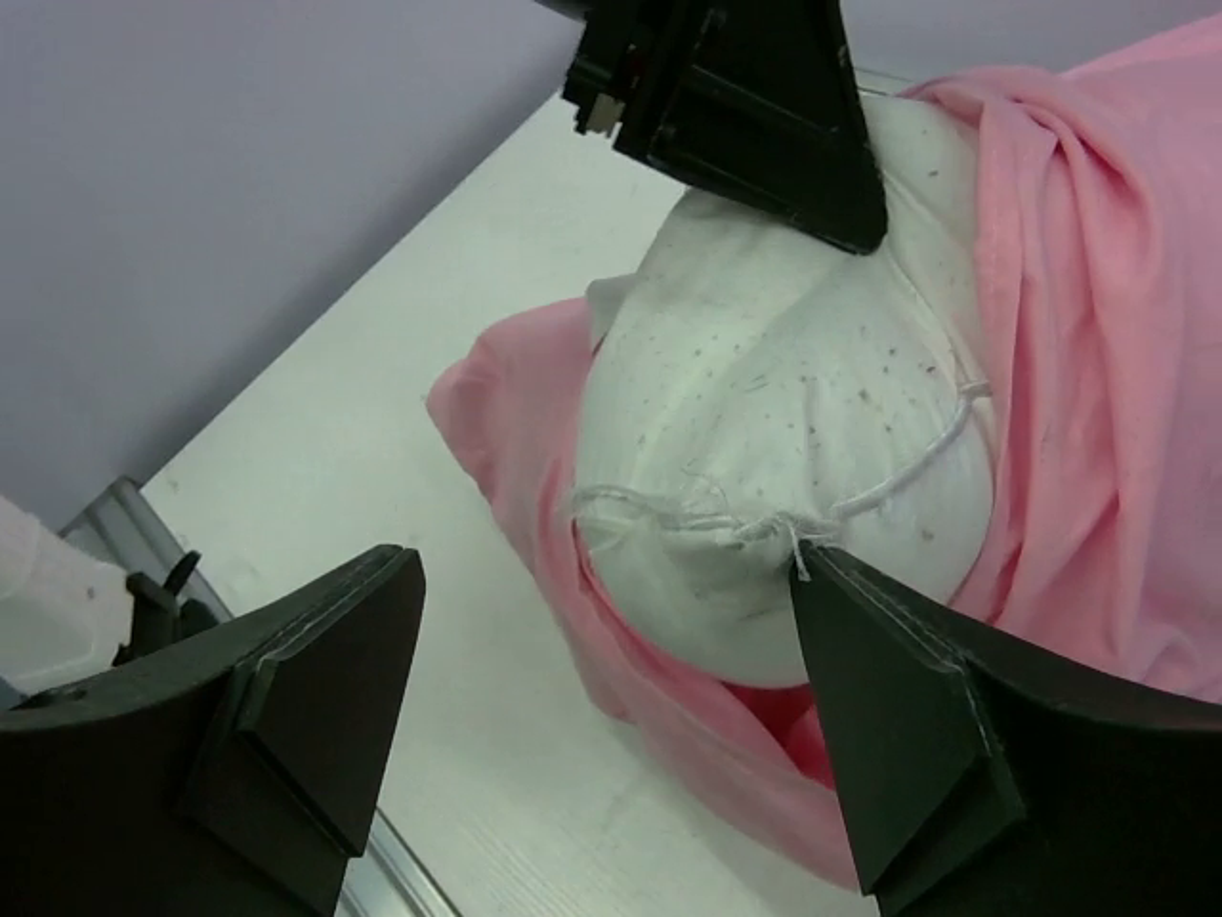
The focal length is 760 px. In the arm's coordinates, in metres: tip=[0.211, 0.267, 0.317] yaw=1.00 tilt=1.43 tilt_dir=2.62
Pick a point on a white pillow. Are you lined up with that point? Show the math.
White pillow: at (787, 390)
Where the gripper would land if lowered vertically: (644, 627)
Offset right in the image ≈ 0.042 m
Offset up in the image ≈ 0.047 m
Image right, in the arm's axes = (cos(yaw), sin(yaw)) = (cos(1.00), sin(1.00)) = (0.540, 0.841)
Image up, in the arm's axes = (-sin(yaw), cos(yaw)) = (-0.841, 0.540)
Move = offset right * image right + offset up * image up = 0.042 * (0.540, 0.841) + 0.047 * (-0.841, 0.540) = (-0.017, 0.061) m
Goal = tip + move = (0.211, 0.267) + (-0.017, 0.061) = (0.194, 0.328) m
Length of the move = sqrt((-0.017)^2 + 0.061^2) = 0.063 m
Lined up (within 0.02 m)? 0.063 >= 0.02, so no
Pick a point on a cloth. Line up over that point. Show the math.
Cloth: at (1100, 157)
Where the gripper would land if lowered vertically: (644, 627)
Offset right in the image ≈ 0.131 m
Offset up in the image ≈ 0.109 m
Image right, in the arm's axes = (cos(yaw), sin(yaw)) = (cos(1.00), sin(1.00)) = (0.540, 0.841)
Image up, in the arm's axes = (-sin(yaw), cos(yaw)) = (-0.841, 0.540)
Move = offset right * image right + offset up * image up = 0.131 * (0.540, 0.841) + 0.109 * (-0.841, 0.540) = (-0.021, 0.169) m
Goal = tip + move = (0.211, 0.267) + (-0.021, 0.169) = (0.190, 0.436) m
Length of the move = sqrt((-0.021)^2 + 0.169^2) = 0.170 m
Lined up before the move (within 0.02 m)? 0.170 >= 0.02, so no
